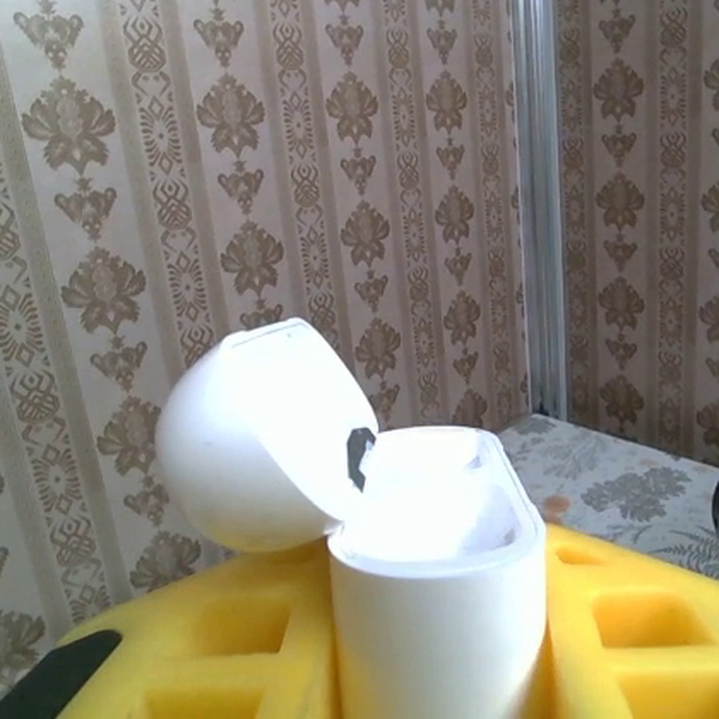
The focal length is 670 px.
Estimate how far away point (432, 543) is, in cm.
7.0
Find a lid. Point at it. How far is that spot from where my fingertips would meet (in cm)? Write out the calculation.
Where the fingertips would meet: at (439, 553), depth: about 9.4 cm
Lid: at (259, 423), depth: about 5.7 cm
Forward = object depth - fingertip depth = 5.7 - 9.4 = -3.7 cm
Right of the fingertips: about -1.6 cm
Down from the fingertips: about -2.4 cm
Distance = sqrt(forward^2 + right^2 + down^2) = sqrt((-3.7)^2 + (-1.6)^2 + (-2.4)^2) = 4.7 cm
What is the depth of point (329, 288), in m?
0.724
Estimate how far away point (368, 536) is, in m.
0.067
